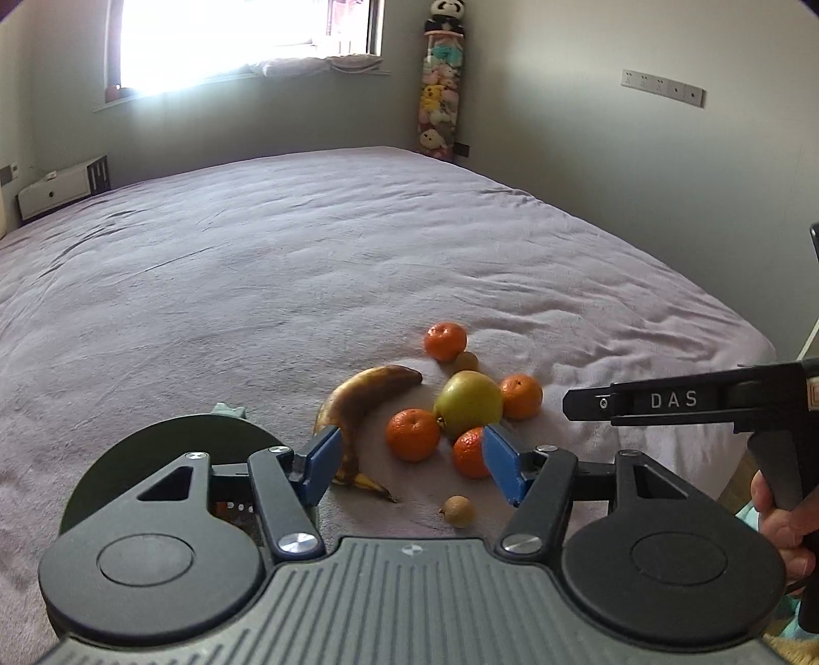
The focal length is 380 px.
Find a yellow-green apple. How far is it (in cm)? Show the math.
Pixel: (469, 404)
Opposite edges: (435, 414), (500, 389)
Size in the image = sqrt((500 - 435)^2 + (414 - 389)^2) = 70 px
Real size: about 6.4 cm
Distance from the camera = focal length * real size / size in the image = 380 * 6.4 / 70 = 34.7 cm
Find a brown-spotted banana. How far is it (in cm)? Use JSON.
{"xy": [359, 404], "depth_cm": 34.3}
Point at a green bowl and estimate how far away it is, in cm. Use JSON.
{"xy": [154, 440], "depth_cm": 23.9}
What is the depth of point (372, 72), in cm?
198.0
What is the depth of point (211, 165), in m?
1.816
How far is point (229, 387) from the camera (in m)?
0.375
